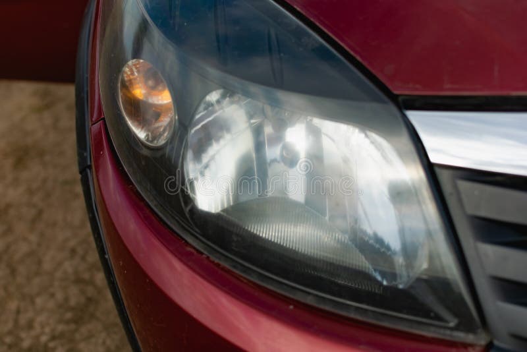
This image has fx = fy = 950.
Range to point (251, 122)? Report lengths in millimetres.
867

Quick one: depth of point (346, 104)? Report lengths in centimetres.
83.8

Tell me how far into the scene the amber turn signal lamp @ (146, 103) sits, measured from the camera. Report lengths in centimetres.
92.5

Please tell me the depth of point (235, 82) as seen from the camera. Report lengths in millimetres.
862

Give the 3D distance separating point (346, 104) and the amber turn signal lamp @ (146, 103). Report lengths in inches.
8.1

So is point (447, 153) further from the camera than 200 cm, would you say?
no

